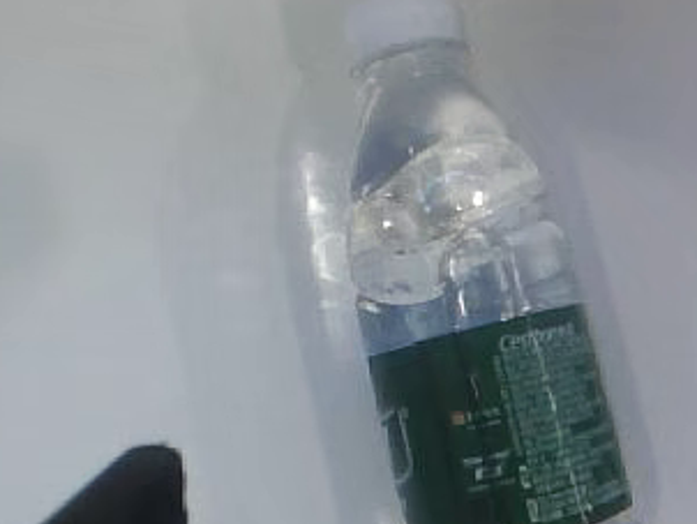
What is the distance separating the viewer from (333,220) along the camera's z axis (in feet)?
1.098

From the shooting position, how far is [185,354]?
32.9 cm

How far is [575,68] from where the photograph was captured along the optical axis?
344mm

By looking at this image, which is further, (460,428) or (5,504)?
(5,504)

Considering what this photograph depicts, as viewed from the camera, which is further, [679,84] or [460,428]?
[679,84]

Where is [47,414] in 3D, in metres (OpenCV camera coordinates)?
(-0.083, 0.042, 0.325)

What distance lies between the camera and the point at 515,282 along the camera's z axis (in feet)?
0.917

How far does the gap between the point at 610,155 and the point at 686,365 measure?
0.221 feet

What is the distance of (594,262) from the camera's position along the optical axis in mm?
337

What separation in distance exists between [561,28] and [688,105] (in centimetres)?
4.6

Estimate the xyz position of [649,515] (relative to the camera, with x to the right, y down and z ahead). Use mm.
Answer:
(88, 74, 329)

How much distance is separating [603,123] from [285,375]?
0.123 m

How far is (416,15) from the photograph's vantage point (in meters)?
0.299

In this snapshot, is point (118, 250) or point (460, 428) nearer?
point (460, 428)

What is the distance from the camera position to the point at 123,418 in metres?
0.326

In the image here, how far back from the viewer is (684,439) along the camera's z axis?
13.06 inches

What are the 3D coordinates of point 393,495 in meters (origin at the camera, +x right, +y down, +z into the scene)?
(0.013, 0.066, 0.326)

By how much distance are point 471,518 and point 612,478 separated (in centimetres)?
3.7

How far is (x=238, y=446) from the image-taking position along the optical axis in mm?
326

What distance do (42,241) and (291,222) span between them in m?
0.070

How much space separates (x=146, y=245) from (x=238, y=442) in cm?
6.2
